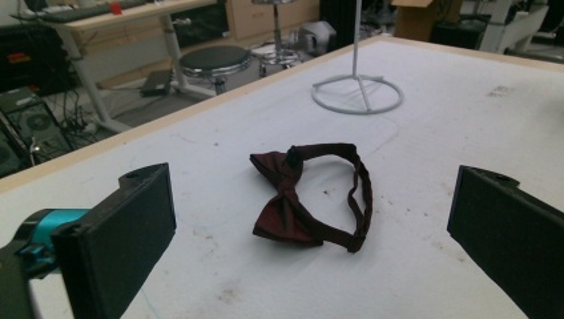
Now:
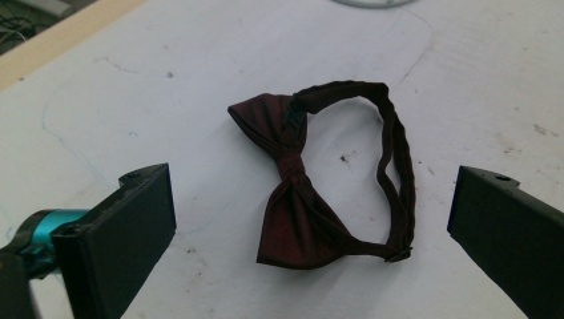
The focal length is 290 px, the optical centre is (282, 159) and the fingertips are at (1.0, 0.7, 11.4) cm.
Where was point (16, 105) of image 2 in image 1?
[118, 155]
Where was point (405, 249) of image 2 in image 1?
[359, 234]
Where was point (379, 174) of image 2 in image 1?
[349, 198]
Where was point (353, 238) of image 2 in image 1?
[321, 223]
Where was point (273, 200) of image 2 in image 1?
[269, 202]
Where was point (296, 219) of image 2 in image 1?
[284, 216]
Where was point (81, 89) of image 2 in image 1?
[159, 149]
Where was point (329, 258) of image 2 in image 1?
[304, 240]
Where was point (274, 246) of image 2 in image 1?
[266, 223]
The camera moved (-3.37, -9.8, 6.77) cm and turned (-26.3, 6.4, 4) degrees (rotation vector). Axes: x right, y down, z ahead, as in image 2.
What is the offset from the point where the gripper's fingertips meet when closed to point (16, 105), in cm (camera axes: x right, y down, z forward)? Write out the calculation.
Match in image 1: (118, 155)
Lens distortion: small
With the camera's turn undone = (118, 155) rotated by (26.3, -6.4, -4) degrees = (44, 20)
Disparity in y = 20 − 105 = -85 px
Pixels from centre = 20 − 159 = -139 px
Depth = (focal length × move down − pixels from centre × move ahead) ÷ disparity = (290 × (-9.8) − (-139) × 6.77) ÷ (-85) = (-2842 − (-941.03)) ÷ (-85) = -1900.97 ÷ (-85) = 22.4 cm
Right of the camera ≈ -20.7 cm
Down from the camera ≈ -4.2 cm
Offset = (right, down, depth) − fingertips = (-20.7, -4.2, 22.4) − (1.0, 0.7, 11.4) = (-21.7, -4.9, 11.0) cm
If I closed now, would that point be between the fingertips? no
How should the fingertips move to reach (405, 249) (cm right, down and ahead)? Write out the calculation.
Match in image 1: (359, 234)
Lens distortion: small
With the camera's turn undone = (359, 234) rotated by (26.3, -6.4, -4) degrees = (324, 94)
Disparity in y = 94 − 249 = -155 px
Pixels from centre = 94 − 159 = -65 px
Depth = (focal length × move down − pixels from centre × move ahead) ÷ disparity = (290 × (-9.8) − (-65) × 6.77) ÷ (-155) = (-2842 − (-440.05)) ÷ (-155) = -2401.95 ÷ (-155) = 15.5 cm
Right of the camera = (x − centre x) × depth ÷ focal length = (405 − 282) × 15.5 ÷ 290 = 6.6 cm
Down from the camera = (y − centre y) × depth ÷ focal length = (249 − 159) × 15.5 ÷ 290 = 4.8 cm
Offset = (right, down, depth) − fingertips = (6.6, 4.8, 15.5) − (1.0, 0.7, 11.4) = (5.6, 4.1, 4.1) cm
If I closed now, would that point be between the fingertips? no
